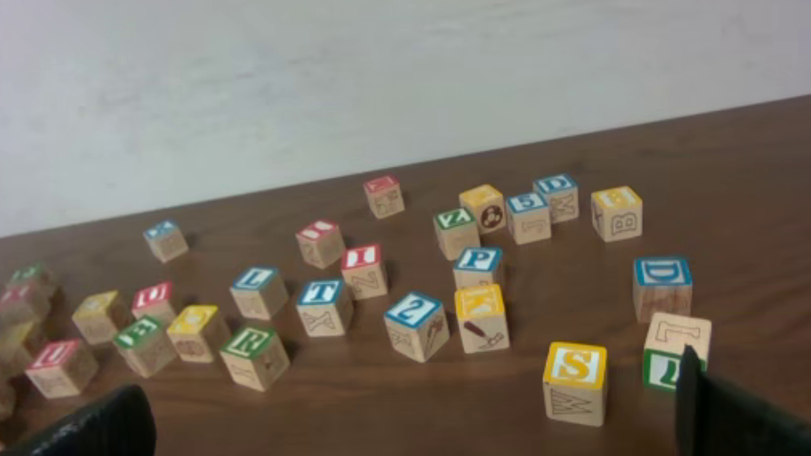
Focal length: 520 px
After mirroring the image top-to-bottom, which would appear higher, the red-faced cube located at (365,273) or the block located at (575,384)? the block
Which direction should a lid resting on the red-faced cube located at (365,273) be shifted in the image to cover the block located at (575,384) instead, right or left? right
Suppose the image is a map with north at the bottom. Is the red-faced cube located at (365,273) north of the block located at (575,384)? no
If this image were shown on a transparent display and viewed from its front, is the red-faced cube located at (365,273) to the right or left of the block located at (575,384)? left
